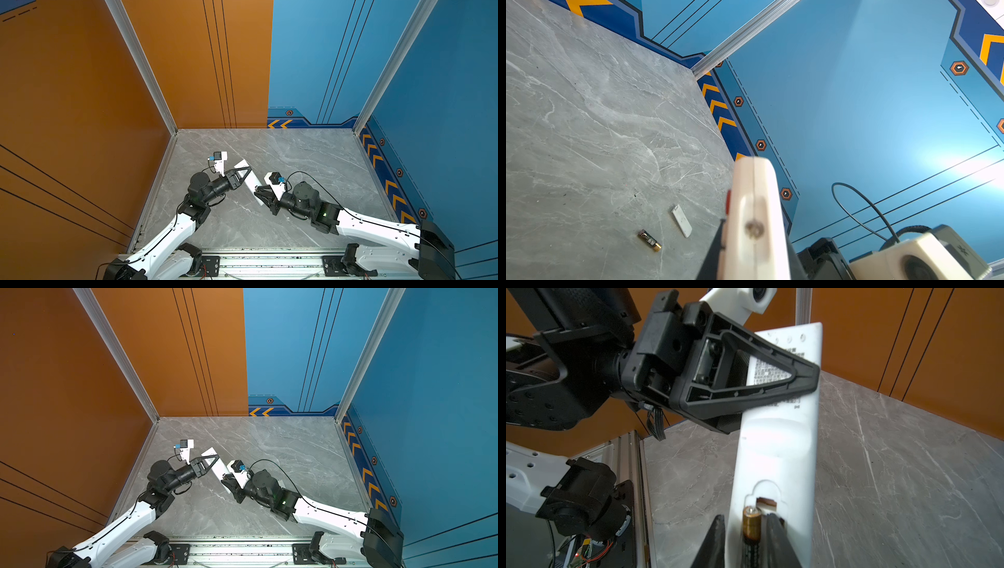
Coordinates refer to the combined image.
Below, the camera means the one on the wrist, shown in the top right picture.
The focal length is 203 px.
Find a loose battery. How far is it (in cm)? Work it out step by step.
Location: (650, 240)
Endpoints: (639, 232), (660, 249)
Size in pixels = sqrt((660 - 639)^2 + (249 - 232)^2) = 27 px
True size ≈ 4.6 cm
Depth = focal length * true size / size in pixels = 203 * 4.6 / 27 = 34.6 cm
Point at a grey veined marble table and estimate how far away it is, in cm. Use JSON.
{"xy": [562, 124], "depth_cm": 31.5}
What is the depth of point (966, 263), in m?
0.12
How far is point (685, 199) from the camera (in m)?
0.46
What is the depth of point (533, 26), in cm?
35.5
